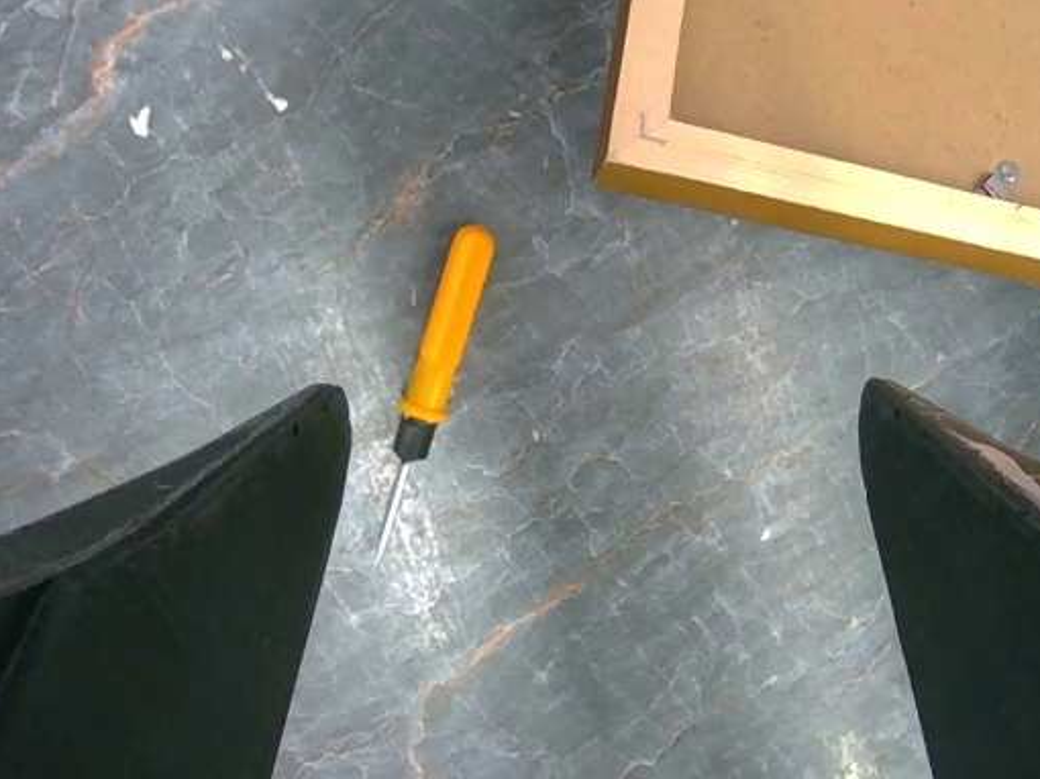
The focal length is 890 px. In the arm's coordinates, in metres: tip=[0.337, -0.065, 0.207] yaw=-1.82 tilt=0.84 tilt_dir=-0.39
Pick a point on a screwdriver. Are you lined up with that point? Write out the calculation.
Screwdriver: pixel (474, 243)
Going straight down, the gripper lands at: (522, 315)
Error right in the image: about -0.019 m
Error up in the image: about 0.028 m
Image right, in the arm's axes = (cos(yaw), sin(yaw)) = (cos(-1.82), sin(-1.82)) = (-0.247, -0.969)
Image up, in the arm's axes = (-sin(yaw), cos(yaw)) = (0.969, -0.247)
Move = error right * image right + error up * image up = -0.019 * (-0.247, -0.969) + 0.028 * (0.969, -0.247) = (0.032, 0.011) m
Goal = tip + move = (0.337, -0.065) + (0.032, 0.011) = (0.369, -0.054) m
Length of the move = sqrt(0.032^2 + 0.011^2) = 0.034 m
Lined up (within 0.02 m)? 0.034 >= 0.02, so no
